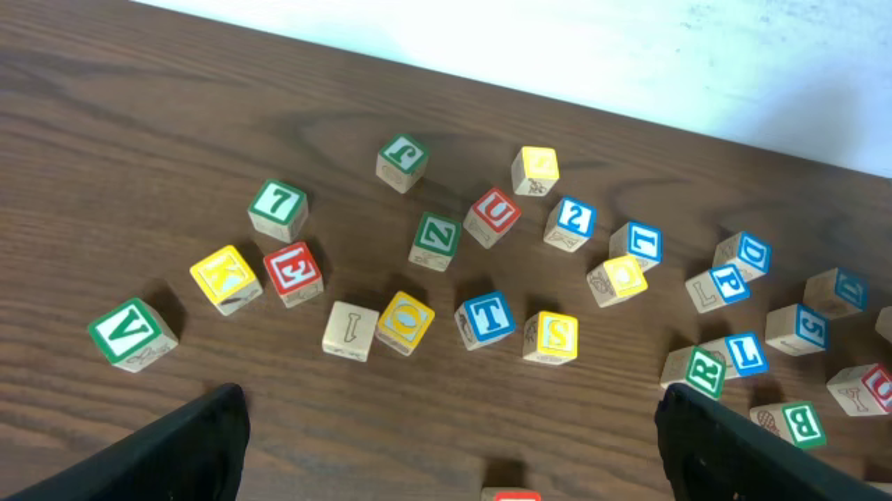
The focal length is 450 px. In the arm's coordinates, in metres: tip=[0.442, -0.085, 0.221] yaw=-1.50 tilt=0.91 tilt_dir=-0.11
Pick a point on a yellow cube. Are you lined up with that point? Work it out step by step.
Yellow cube: at (404, 322)
Going straight down, the gripper lands at: (367, 444)
Error right in the picture ≈ 0.016 m
Error up in the picture ≈ 0.075 m
Picture right, in the arm's axes = (cos(yaw), sin(yaw)) = (cos(-1.50), sin(-1.50)) = (0.071, -0.997)
Picture up, in the arm's axes = (-sin(yaw), cos(yaw)) = (0.997, 0.071)
Move = error right × picture right + error up × picture up = 0.016 × (0.071, -0.997) + 0.075 × (0.997, 0.071) = (0.076, -0.011) m
New position = tip + move = (0.442, -0.085) + (0.076, -0.011) = (0.518, -0.096) m
Distance to move = √(0.076² + (-0.011)²) = 0.077 m
Lined up (within 0.02 m)? 0.077 ≥ 0.02, so no
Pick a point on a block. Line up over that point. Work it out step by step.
Block: at (134, 338)
Going straight down, the gripper lands at: (367, 444)
Error right in the picture ≈ -0.142 m
Error up in the picture ≈ 0.054 m
Picture right, in the arm's axes = (cos(yaw), sin(yaw)) = (cos(-1.50), sin(-1.50)) = (0.071, -0.997)
Picture up, in the arm's axes = (-sin(yaw), cos(yaw)) = (0.997, 0.071)
Move = error right × picture right + error up × picture up = -0.142 × (0.071, -0.997) + 0.054 × (0.997, 0.071) = (0.044, 0.145) m
New position = tip + move = (0.442, -0.085) + (0.044, 0.145) = (0.486, 0.060) m
Distance to move = √(0.044² + 0.145²) = 0.152 m
Lined up already (within 0.02 m)? 0.152 ≥ 0.02, so no
